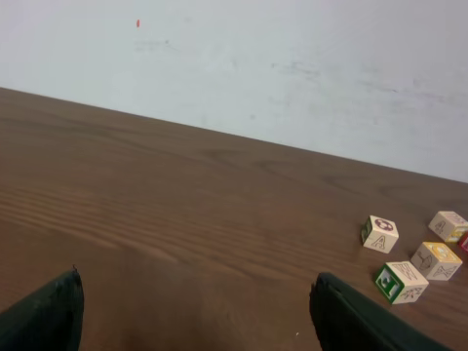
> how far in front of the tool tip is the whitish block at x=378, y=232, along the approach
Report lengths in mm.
234 millimetres.
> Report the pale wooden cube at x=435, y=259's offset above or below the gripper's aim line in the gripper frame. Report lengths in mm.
163 millimetres down.
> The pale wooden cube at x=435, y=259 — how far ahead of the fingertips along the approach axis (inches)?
7.9 inches.
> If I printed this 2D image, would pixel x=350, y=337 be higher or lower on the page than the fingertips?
Lower.
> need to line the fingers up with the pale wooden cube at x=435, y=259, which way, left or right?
Right.
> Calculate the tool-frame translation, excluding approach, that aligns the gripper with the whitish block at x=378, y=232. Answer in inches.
8.4 inches to the right, 6.0 inches down.
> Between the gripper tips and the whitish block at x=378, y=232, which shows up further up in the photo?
The whitish block at x=378, y=232.
